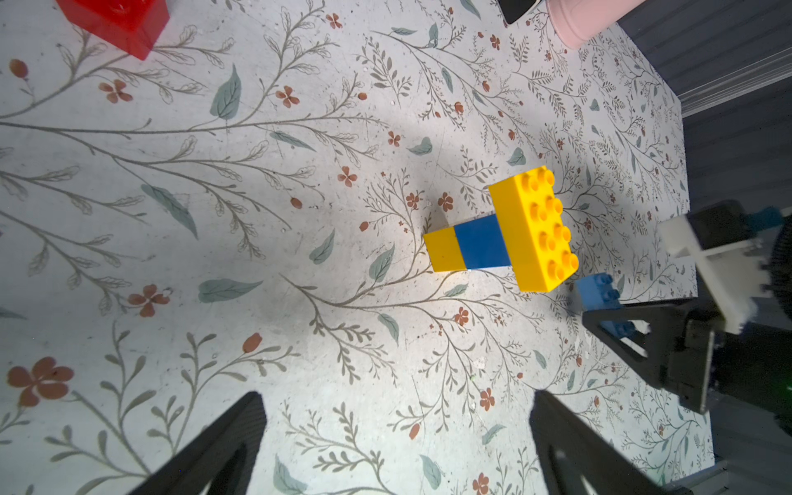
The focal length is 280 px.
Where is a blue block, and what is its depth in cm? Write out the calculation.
Position in the image: (482, 246)
Opposite edges: (474, 220), (488, 267)
Size in the image = √((488 − 474)² + (267 − 220)²) = 49 px
Real size ≈ 3.0 cm
Distance = focal length × real size / size in the image = 280 × 3.0 / 49 = 17.1 cm
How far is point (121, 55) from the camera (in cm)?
14.8
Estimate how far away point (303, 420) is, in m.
0.17
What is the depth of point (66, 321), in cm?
12.7
